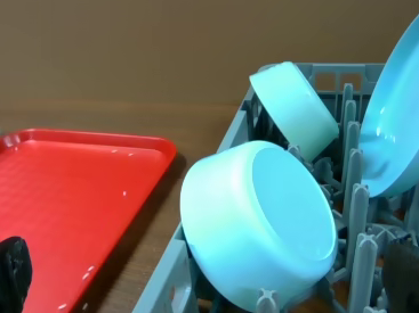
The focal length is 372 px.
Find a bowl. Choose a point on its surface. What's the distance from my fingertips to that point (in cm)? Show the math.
Where the fingertips would meet: at (205, 256), depth ≈ 9.5 cm
Bowl: at (261, 217), depth ≈ 21.0 cm
Forward = object depth - fingertip depth = 21.0 - 9.5 = 11.5 cm
Right of the fingertips ≈ 3.2 cm
Down from the fingertips ≈ 2.0 cm
Total distance = √(forward² + right² + down²) = √(11.5² + 3.2² + 2.0²) = 12.1 cm
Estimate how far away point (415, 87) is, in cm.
37.2
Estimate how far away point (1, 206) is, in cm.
43.6
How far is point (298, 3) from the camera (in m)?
0.555
